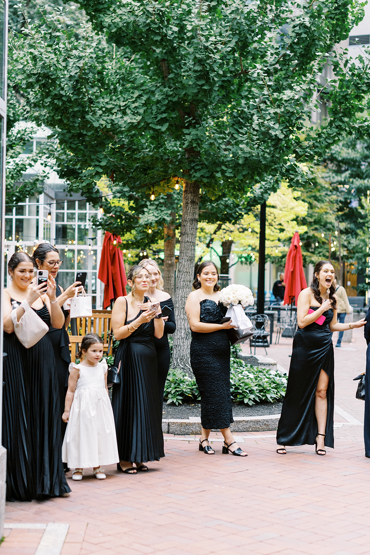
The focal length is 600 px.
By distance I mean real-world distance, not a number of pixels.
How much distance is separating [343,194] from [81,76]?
2986 cm

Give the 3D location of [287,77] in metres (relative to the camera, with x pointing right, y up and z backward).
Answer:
(1.50, 2.92, -8.76)

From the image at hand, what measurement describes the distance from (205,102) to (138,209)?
6.15 metres

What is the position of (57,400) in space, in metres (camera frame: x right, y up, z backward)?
(-1.05, -1.01, -4.95)

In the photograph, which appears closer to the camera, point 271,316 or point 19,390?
point 19,390

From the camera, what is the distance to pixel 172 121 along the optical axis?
28.7 feet

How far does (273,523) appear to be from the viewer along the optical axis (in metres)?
4.35

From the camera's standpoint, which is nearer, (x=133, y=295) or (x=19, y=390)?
(x=19, y=390)

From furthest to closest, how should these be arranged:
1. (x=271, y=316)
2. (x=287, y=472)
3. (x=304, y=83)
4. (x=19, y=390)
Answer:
(x=271, y=316) → (x=304, y=83) → (x=287, y=472) → (x=19, y=390)

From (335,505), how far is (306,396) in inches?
71.3

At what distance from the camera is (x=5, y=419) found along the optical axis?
4715mm

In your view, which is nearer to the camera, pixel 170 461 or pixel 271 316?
pixel 170 461

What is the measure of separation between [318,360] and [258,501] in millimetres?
2082

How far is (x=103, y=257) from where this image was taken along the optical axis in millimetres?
13102

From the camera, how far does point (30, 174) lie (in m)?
25.9

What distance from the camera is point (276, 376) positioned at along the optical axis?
912 centimetres

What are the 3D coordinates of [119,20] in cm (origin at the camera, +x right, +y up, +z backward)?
(-88, 345, -804)

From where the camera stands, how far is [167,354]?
6414 mm

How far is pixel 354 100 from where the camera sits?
8.77 metres

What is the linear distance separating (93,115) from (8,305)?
456cm

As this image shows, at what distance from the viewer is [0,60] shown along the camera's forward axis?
420 centimetres

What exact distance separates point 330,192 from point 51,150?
2513 cm

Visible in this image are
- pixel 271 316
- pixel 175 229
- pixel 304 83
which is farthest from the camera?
pixel 271 316
